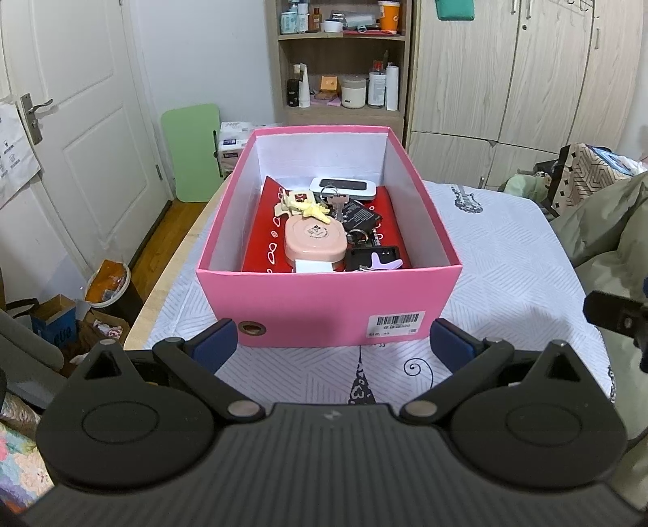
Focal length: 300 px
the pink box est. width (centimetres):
21
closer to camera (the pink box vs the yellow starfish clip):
pink box
